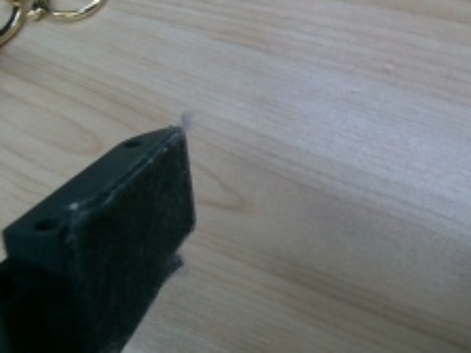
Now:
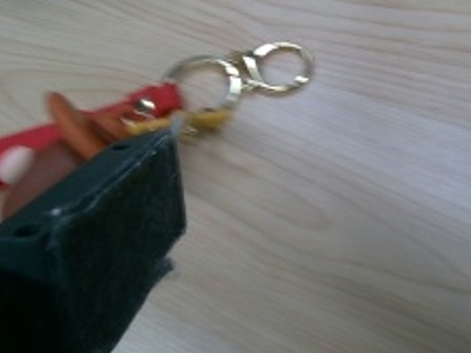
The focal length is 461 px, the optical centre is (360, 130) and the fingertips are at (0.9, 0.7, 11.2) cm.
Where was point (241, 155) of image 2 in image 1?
[16, 83]
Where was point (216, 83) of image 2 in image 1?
out of view
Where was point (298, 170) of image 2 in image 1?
[78, 96]
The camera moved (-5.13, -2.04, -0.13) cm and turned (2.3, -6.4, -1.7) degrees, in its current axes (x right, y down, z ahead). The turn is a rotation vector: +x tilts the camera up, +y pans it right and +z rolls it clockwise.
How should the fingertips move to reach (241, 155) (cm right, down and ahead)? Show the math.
Same point in image 1: (16, 83)
Lens distortion: small
Without the rotation = (16, 83) rotated by (-2.3, 6.4, 1.7) degrees = (92, 96)
Parallax in x = 92 − 241 = -149 px
Pixels from centre = 92 − 360 = -268 px
Depth = (focal length × move right − pixels from centre × move ahead) ÷ parallax = (461 × (-5.13) − (-268) × (-0.13)) ÷ (-149) = (-2364.93 − 34.84) ÷ (-149) = -2399.77 ÷ (-149) = 16.1 cm
Right of the camera = (x − centre x) × depth ÷ focal length = (241 − 360) × 16.1 ÷ 461 = -4.2 cm
Down from the camera = (y − centre y) × depth ÷ focal length = (155 − 130) × 16.1 ÷ 461 = 0.9 cm
From the fingertips = (right, down, depth) − fingertips = (-4.2, 0.9, 16.1) − (0.9, 0.7, 11.2) = (-5.1, 0.2, 4.9) cm
Would closing now pinch that exact spot? no
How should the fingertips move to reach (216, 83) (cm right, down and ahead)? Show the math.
Same point in image 1: out of view, so can't triangulate
Depth ≈ 17.5 cm
Right of the camera = (x − centre x) × depth ÷ focal length = (216 − 360) × 17.5 ÷ 461 = -5.5 cm
Down from the camera = (y − centre y) × depth ÷ focal length = (83 − 130) × 17.5 ÷ 461 = -1.8 cm
From the fingertips = (right, down, depth) − fingertips = (-5.5, -1.8, 17.5) − (0.9, 0.7, 11.2) = (-6.4, -2.5, 6.3) cm
Would closing now pinch that exact spot? no
